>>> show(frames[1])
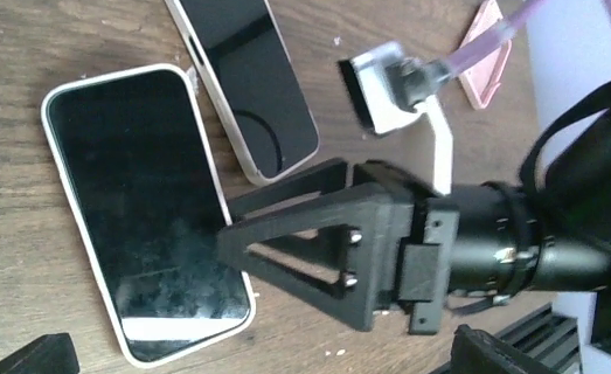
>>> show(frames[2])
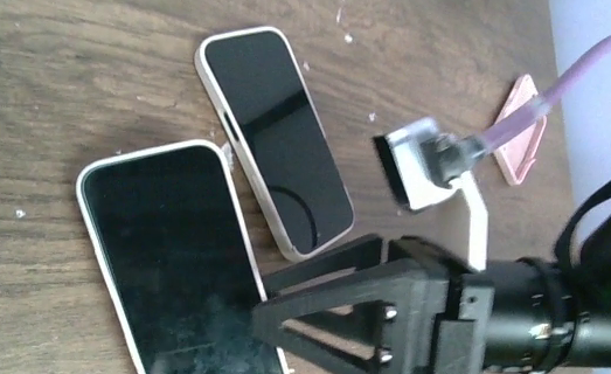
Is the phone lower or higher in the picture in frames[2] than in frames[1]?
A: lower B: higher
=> A
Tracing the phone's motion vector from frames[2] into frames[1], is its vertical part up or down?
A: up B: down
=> A
